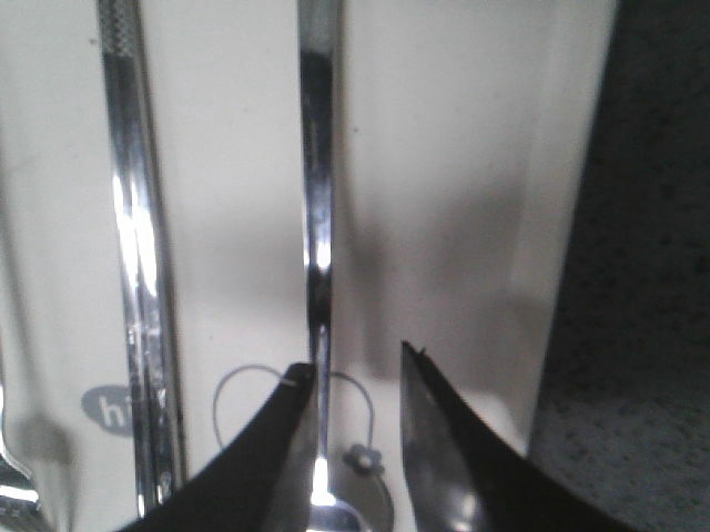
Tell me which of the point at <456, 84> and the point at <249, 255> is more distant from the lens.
point at <249, 255>
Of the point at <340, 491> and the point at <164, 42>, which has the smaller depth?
point at <164, 42>
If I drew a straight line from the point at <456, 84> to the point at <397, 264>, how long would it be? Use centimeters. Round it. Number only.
5
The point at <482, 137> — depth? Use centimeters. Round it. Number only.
13
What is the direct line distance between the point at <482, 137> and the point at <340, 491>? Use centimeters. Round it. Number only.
11
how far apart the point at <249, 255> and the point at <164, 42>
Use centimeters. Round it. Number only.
6
